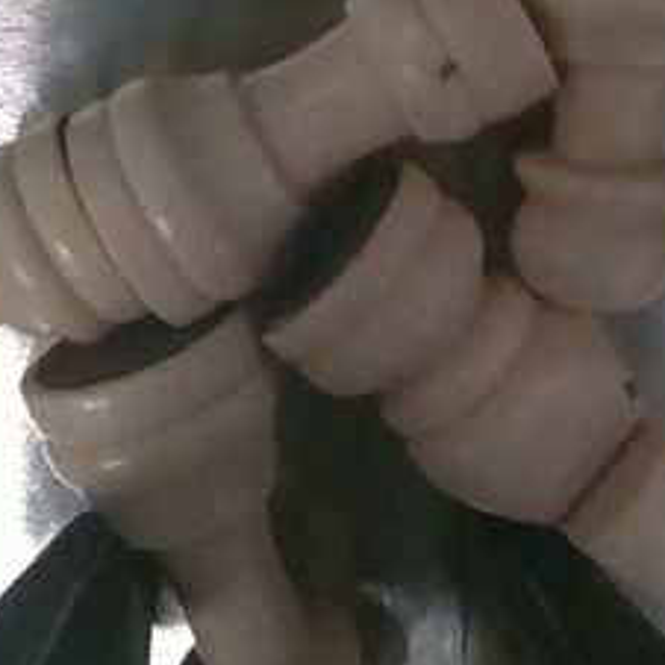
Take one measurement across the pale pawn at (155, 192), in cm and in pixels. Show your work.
Physical size ≈ 1.6 cm
Edge pixels: (109, 98), (212, 307)
Size in pixels = √((212 - 109)² + (307 - 98)²) = 233 px
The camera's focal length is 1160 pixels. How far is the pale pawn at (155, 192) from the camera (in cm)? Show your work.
Distance = focal length × physical size / size in pixels = 1160 × 1.6 / 233 = 8.0 cm
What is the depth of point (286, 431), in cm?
9.6
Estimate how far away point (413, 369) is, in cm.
8.0
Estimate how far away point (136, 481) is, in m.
0.08
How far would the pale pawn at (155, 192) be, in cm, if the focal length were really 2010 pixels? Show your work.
Distance = focal length × physical size / size in pixels = 2010 × 1.6 / 233 = 13.8 cm
